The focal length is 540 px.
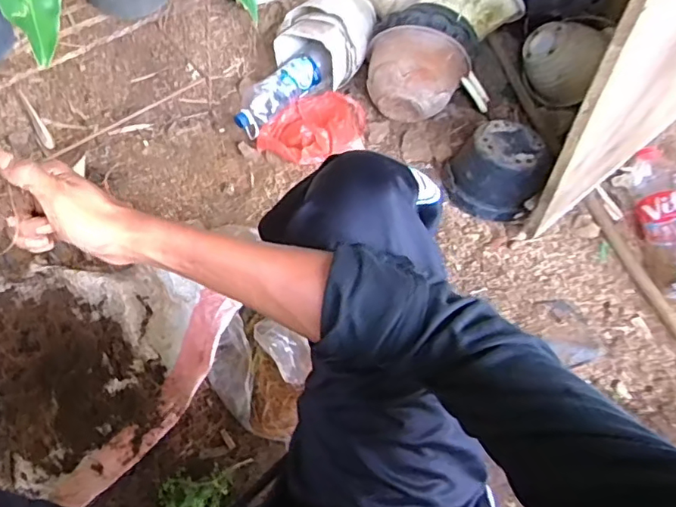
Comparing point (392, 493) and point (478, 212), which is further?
point (478, 212)

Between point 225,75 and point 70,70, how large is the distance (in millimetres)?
380

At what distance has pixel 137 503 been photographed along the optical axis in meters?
0.765

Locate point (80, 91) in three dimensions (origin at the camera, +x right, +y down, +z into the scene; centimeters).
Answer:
(-61.3, -38.6, 118.7)

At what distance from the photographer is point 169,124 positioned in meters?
1.177

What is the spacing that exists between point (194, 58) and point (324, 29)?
1.138ft

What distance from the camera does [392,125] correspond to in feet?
4.063

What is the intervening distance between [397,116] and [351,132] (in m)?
0.124

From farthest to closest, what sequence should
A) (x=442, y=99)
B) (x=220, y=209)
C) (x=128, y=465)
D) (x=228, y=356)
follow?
(x=442, y=99) > (x=220, y=209) > (x=228, y=356) > (x=128, y=465)

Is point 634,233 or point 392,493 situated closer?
point 392,493

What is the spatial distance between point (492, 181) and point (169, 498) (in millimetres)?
788

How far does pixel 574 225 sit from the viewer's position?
1.158 m

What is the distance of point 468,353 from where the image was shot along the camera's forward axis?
37.4cm

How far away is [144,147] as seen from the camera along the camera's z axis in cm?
112.6

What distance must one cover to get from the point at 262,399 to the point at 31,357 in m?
0.376

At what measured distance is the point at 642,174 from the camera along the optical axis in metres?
1.219

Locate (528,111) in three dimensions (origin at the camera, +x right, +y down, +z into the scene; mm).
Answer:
(430, -332, 1327)

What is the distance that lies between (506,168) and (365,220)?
2.157 feet

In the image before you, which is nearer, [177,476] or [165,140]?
[177,476]

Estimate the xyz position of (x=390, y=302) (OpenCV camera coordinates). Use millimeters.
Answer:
(35, 35, 395)

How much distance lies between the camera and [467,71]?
3.941 feet

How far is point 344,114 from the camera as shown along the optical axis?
1.181 m

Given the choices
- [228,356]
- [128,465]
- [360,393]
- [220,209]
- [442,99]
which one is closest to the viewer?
[360,393]
